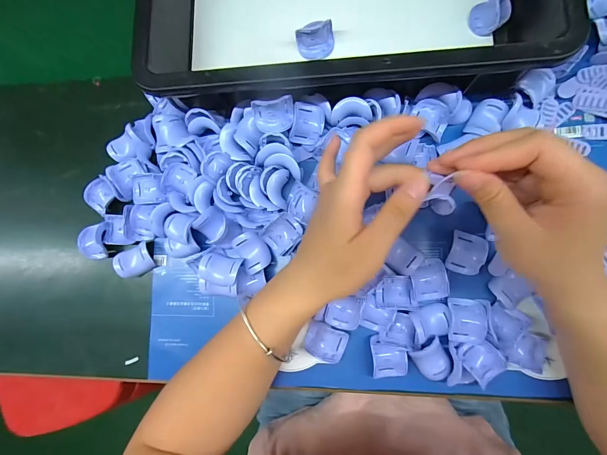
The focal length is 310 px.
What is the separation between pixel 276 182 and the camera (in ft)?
0.970

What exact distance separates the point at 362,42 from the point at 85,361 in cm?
44.0

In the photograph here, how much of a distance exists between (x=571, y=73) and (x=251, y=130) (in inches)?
11.82

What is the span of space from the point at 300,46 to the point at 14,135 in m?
0.397

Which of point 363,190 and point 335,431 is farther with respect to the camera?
point 335,431

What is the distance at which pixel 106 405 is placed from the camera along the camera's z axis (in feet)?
1.994

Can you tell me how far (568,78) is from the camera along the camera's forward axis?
29.0cm

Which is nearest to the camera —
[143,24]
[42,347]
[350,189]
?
[350,189]

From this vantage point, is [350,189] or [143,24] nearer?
[350,189]

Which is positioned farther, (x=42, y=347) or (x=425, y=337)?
(x=42, y=347)

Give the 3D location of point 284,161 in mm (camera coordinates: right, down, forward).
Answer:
(-18, -62, 295)

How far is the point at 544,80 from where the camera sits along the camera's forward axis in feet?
0.949

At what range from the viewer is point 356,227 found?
0.204m

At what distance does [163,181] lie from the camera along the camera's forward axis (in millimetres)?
312

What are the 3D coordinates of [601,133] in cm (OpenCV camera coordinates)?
(27.1, -8.5, 28.6)

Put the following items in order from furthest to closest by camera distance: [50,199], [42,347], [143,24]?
[50,199], [42,347], [143,24]

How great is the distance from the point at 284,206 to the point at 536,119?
245 millimetres

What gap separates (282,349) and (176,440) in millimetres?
106

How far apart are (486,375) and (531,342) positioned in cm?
4.8

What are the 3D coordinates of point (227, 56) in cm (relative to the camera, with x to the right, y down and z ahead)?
(-8.8, -19.6, 36.2)

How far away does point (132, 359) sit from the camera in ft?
1.068

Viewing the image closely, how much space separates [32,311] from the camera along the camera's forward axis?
1.123 ft

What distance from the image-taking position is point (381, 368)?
0.958 ft
